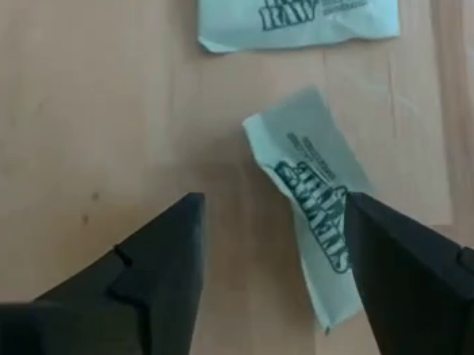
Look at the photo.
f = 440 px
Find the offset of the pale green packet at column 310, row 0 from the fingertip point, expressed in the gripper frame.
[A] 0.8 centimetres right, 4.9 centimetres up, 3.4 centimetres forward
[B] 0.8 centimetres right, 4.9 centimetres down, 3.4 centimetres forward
A
